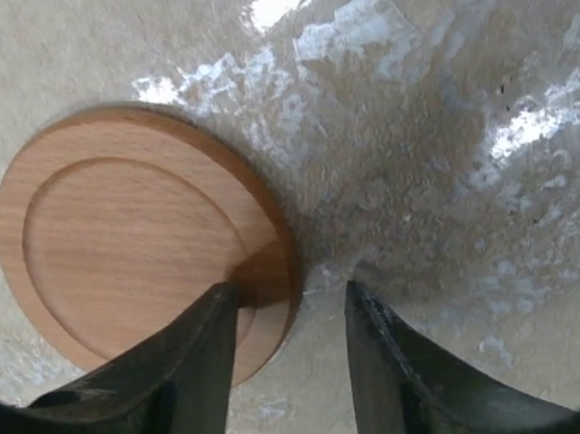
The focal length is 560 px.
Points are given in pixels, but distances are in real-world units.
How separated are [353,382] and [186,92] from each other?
0.083 m

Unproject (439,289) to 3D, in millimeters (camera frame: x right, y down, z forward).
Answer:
(39, 19, 145)

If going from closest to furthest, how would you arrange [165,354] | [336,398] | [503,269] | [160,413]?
[160,413], [165,354], [503,269], [336,398]

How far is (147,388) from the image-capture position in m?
0.078

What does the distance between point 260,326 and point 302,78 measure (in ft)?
0.225

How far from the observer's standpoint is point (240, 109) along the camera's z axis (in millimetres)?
137

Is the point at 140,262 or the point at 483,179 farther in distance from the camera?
the point at 140,262

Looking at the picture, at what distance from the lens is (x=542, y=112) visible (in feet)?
0.398

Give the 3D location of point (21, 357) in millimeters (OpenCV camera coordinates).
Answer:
(-92, 48, 190)

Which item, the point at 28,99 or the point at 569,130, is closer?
the point at 569,130

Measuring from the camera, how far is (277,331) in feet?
0.507

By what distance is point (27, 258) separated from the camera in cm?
16.3

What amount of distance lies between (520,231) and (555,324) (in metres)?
0.029

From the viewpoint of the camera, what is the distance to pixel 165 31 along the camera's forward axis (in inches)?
5.23

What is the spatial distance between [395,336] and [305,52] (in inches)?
2.63

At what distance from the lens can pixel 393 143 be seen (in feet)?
0.432

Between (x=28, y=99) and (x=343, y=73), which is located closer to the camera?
(x=343, y=73)

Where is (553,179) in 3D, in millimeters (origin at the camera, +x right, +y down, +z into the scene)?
(61, -9, 126)

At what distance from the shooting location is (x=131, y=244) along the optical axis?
0.154m

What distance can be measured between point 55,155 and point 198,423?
3.38 inches

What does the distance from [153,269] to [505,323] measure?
0.317 ft

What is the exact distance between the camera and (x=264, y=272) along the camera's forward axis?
0.484ft

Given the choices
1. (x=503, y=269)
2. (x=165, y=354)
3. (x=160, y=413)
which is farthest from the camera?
(x=503, y=269)
